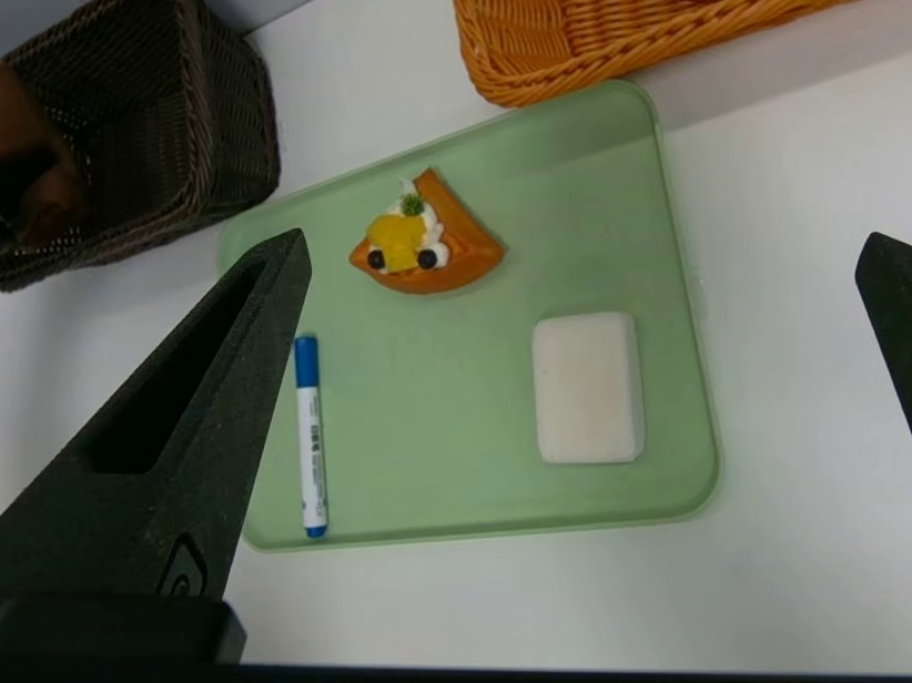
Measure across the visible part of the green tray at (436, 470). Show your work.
Physical span ~ 27.2 cm
Edges: (447, 136), (485, 534)
Span in pixels = sqrt((485 - 447)**2 + (534 - 136)**2) = 400 px
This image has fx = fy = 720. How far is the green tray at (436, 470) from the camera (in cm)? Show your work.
Distance = focal length * physical span / span in pixels = 720 * 27.2 / 400 = 49.0 cm
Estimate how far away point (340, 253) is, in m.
0.548
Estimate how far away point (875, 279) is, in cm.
11.2
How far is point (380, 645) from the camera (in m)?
0.493
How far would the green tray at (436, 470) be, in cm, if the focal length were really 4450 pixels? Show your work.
Distance = focal length * physical span / span in pixels = 4450 * 27.2 / 400 = 302.6 cm
